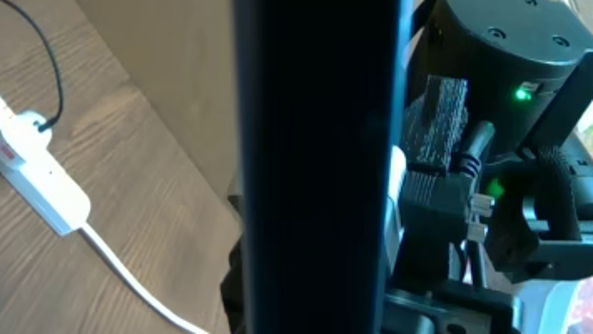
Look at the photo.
How far does the point at <204, 152> lie from the point of view of this shot? (in centimeters)
about 106.8 cm
How far does the point at <224, 214> lie from the point of view of this shot? (in centimeters)
about 108.6 cm
How far does the point at <162, 256> lie from the point of view of this shot? (in centimeters)
about 84.3 cm
How far does the point at <451, 55> lie from the point of view of this shot? (in centimeters)
about 19.3 cm
How far does the point at <162, 7> lie from the point of view of this shot? (in centimeters)
about 94.1 cm
